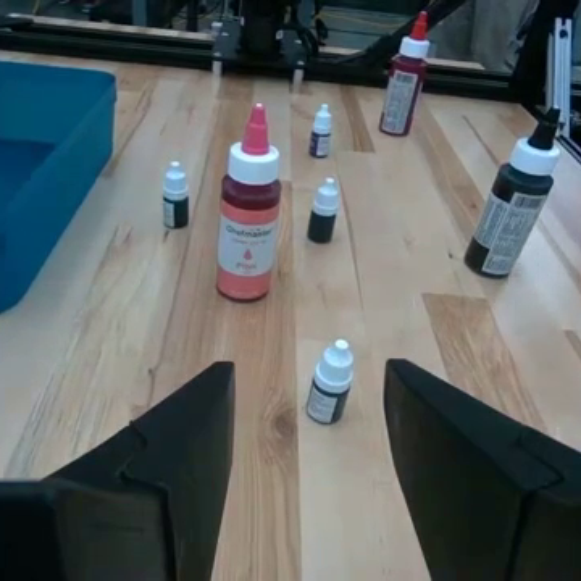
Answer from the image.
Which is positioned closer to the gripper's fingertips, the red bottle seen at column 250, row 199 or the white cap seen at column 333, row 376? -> white cap
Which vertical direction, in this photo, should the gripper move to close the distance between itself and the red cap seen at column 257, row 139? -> up
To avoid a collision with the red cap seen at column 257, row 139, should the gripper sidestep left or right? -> right
